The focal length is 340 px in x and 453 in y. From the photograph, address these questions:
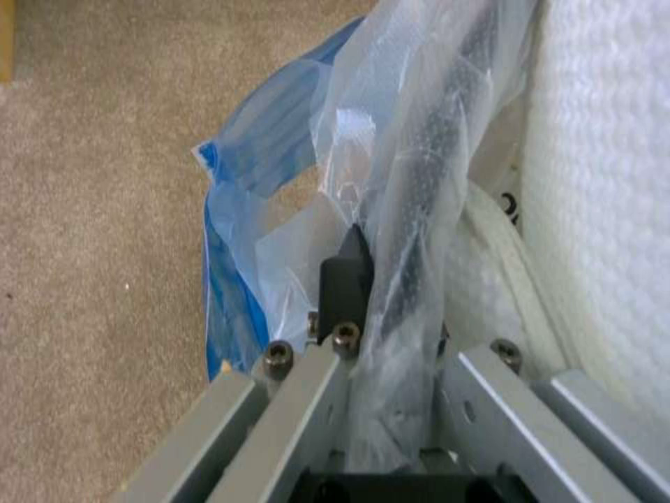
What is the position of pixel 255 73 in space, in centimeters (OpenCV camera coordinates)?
(-12.0, -20.7, 52.2)

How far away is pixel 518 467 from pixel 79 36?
0.632 metres

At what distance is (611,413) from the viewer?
73 millimetres

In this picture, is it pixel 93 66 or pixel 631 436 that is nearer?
pixel 631 436

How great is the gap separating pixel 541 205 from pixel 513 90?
33 millimetres

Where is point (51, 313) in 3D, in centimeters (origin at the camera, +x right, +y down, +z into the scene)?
(-33.6, 5.3, 40.0)

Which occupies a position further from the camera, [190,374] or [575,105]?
[190,374]

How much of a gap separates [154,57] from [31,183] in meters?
0.203

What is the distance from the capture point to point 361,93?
0.149 m

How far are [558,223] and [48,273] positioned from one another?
20.25 inches

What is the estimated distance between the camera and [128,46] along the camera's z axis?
0.492 meters

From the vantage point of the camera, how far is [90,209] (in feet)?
1.421

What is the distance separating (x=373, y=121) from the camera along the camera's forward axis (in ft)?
0.475

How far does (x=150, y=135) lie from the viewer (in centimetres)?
46.9

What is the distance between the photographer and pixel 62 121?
17.71 inches

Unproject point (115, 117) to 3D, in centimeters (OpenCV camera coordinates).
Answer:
(-30.1, -14.1, 46.5)

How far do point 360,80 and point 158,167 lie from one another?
402mm

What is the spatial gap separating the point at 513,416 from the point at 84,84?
1.923ft

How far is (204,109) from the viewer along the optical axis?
19.41 inches

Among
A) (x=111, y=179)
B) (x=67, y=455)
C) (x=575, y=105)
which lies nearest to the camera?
(x=575, y=105)

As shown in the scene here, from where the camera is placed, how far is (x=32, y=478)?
36.6 centimetres

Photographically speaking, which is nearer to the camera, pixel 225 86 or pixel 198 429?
pixel 198 429

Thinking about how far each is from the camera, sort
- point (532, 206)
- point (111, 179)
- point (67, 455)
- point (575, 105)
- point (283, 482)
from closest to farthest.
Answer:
point (283, 482), point (575, 105), point (532, 206), point (67, 455), point (111, 179)
